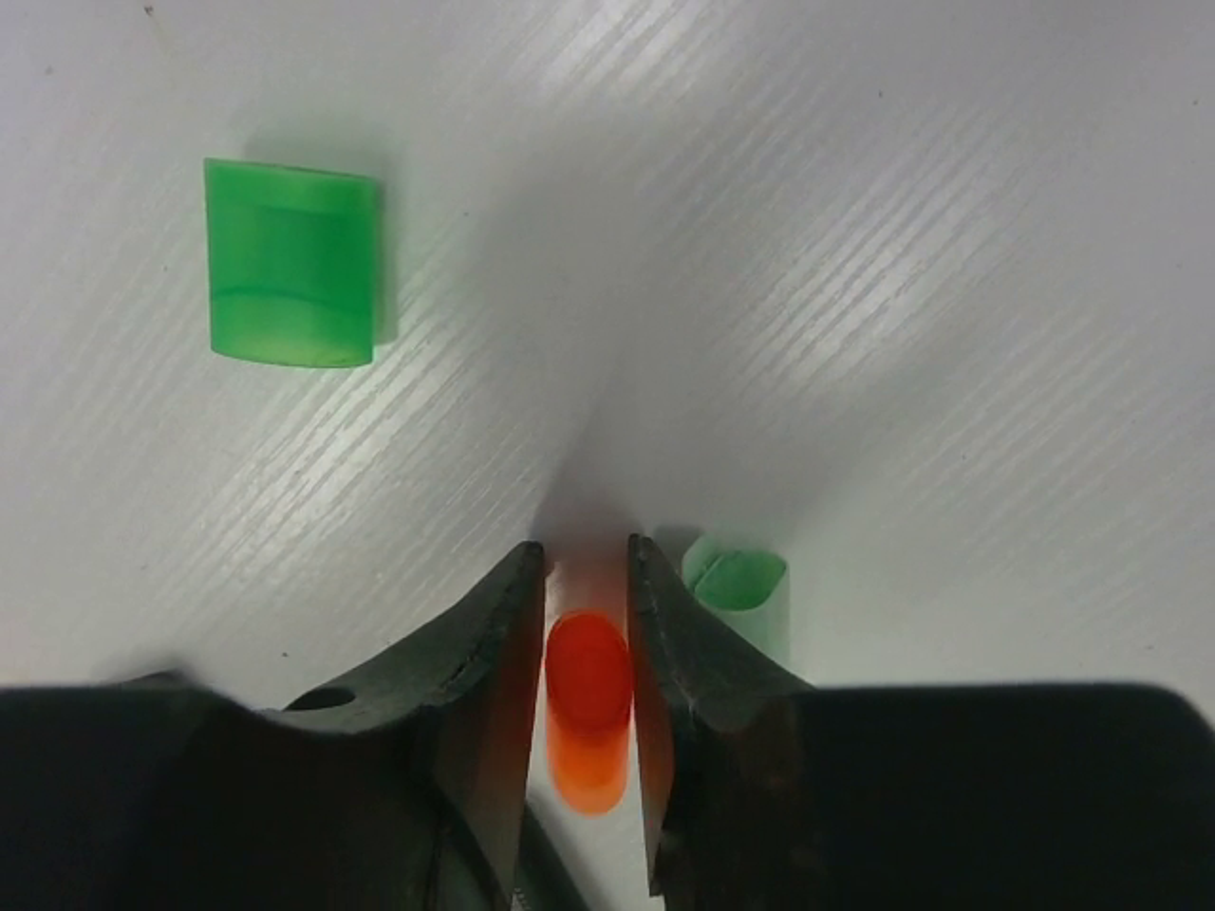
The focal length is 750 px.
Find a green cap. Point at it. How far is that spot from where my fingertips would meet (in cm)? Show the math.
Where the fingertips would meet: pixel (584, 558), depth ~ 14.9 cm
Green cap: pixel (293, 232), depth ~ 11.6 cm
Forward = object depth - fingertip depth = 11.6 - 14.9 = -3.3 cm
Right of the fingertips ~ -4.4 cm
Down from the fingertips ~ -5.5 cm
Straight-line distance = sqrt(forward**2 + right**2 + down**2) = sqrt((-3.3)**2 + (-4.4)**2 + (-5.5)**2) = 7.8 cm
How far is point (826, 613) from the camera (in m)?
0.155
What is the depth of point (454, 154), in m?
0.123
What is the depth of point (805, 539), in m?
0.148
